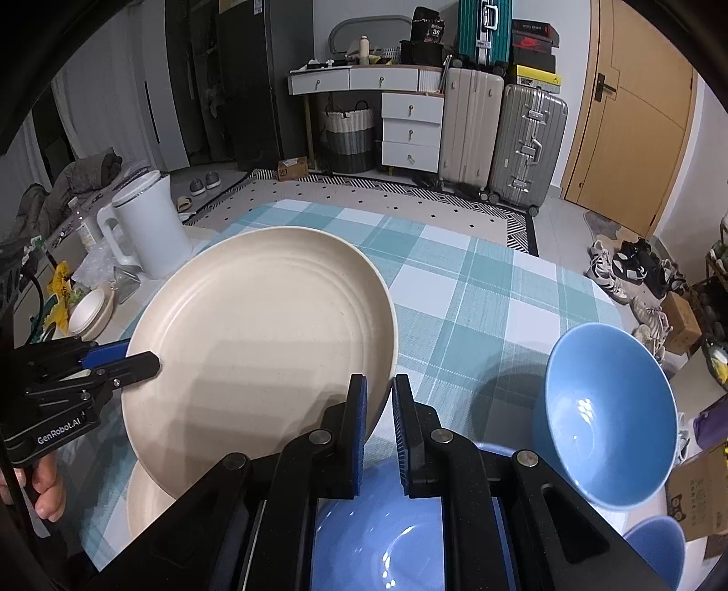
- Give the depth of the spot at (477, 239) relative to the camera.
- The depth is 0.499 meters.
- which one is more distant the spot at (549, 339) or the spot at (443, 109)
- the spot at (443, 109)
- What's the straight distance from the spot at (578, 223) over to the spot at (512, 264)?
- I'd say 2.001 meters.
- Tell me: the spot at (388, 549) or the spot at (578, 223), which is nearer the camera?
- The spot at (388, 549) is closer.
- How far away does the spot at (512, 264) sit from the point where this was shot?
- Roughly 0.453 meters.
